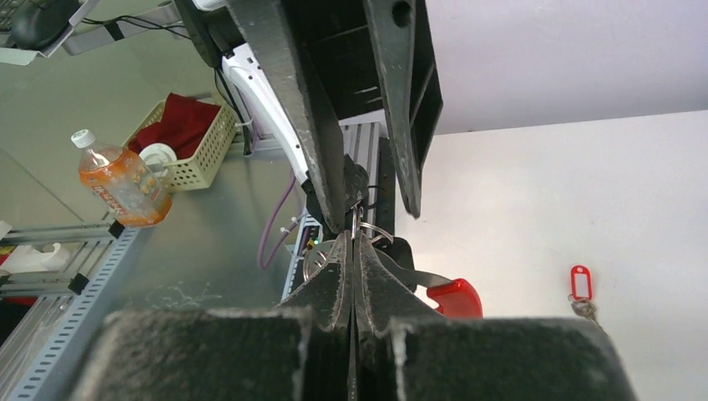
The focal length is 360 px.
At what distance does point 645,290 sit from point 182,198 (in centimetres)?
79.2

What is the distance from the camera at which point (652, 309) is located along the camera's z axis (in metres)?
0.433

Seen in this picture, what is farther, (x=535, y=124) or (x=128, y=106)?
(x=128, y=106)

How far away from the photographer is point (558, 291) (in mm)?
471

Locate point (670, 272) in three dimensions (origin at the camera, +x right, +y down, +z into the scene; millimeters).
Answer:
(404, 93, 459)

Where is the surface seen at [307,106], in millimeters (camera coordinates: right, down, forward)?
(-21, -39, 150)

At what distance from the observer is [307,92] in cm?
15.1

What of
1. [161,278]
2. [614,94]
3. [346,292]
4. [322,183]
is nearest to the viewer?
[346,292]

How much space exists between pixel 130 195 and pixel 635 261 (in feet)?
2.612

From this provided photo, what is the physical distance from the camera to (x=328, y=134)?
6.55 inches

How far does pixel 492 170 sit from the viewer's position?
25.40 inches

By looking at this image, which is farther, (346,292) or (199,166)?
(199,166)

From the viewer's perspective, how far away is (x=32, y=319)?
1.944ft

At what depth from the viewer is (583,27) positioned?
0.626 meters

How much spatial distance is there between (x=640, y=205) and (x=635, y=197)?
16 mm

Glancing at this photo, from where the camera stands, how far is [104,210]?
806 mm

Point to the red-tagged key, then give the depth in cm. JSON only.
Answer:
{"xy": [581, 285], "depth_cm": 46.1}

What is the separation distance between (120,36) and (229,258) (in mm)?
445
